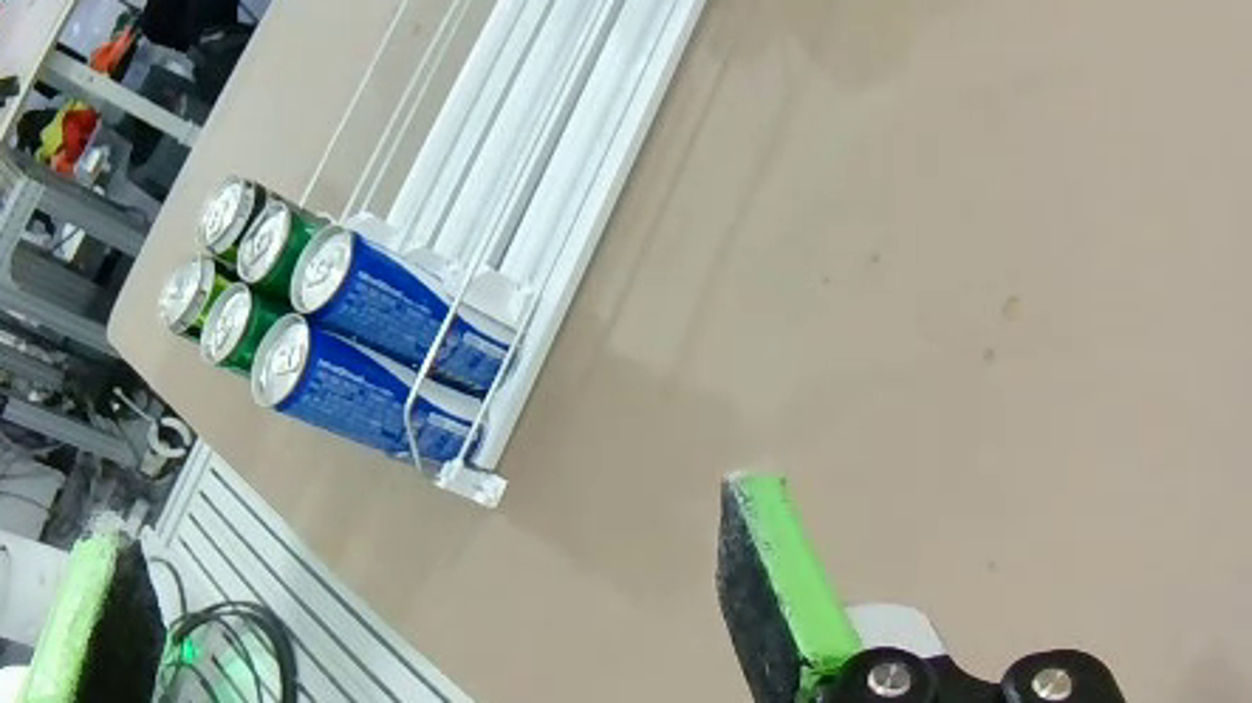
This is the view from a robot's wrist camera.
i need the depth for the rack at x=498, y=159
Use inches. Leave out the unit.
27.8
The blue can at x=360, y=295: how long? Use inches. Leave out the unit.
5.3
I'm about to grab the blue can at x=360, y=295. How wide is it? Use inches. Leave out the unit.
1.9
